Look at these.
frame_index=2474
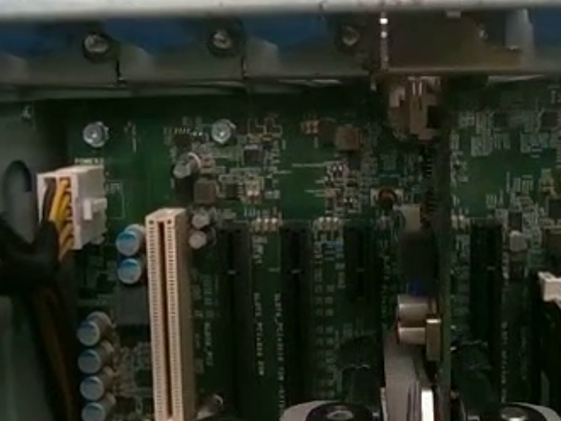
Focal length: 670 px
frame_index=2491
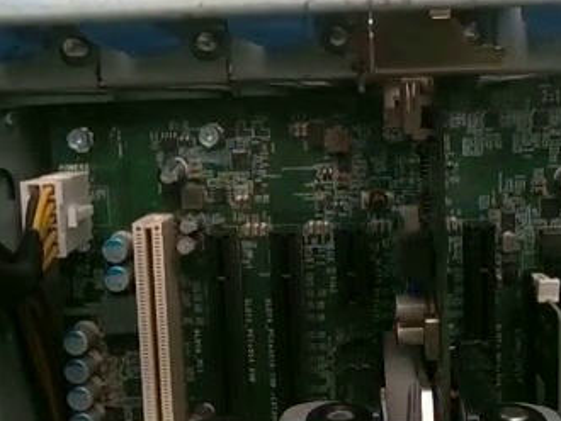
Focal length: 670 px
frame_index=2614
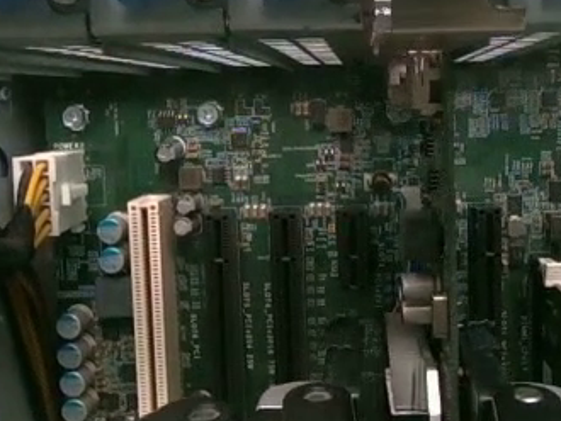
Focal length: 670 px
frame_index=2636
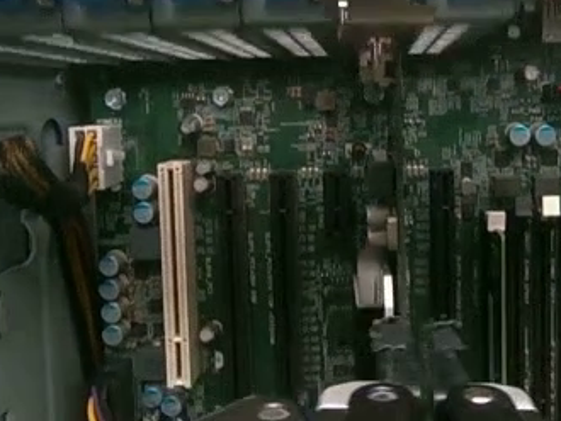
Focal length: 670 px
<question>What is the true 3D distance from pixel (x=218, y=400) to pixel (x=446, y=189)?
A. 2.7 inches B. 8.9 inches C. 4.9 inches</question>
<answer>C.</answer>
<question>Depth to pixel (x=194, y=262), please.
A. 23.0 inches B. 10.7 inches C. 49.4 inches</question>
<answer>B.</answer>
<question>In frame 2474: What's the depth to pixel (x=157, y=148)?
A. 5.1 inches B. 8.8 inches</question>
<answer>B.</answer>
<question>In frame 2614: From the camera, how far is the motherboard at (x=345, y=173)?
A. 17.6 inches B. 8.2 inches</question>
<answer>B.</answer>
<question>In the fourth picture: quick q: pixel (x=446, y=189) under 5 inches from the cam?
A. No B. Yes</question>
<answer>A.</answer>
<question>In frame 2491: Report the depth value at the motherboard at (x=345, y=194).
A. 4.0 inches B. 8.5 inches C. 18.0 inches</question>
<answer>B.</answer>
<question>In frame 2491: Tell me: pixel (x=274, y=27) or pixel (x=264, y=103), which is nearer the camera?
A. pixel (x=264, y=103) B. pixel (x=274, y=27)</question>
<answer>B.</answer>
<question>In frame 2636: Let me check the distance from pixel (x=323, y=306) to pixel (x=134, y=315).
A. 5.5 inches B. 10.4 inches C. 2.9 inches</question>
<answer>C.</answer>
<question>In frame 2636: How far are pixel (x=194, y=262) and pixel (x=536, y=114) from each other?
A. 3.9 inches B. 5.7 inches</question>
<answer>B.</answer>
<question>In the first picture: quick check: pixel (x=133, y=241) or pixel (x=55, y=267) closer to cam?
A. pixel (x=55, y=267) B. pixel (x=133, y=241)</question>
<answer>A.</answer>
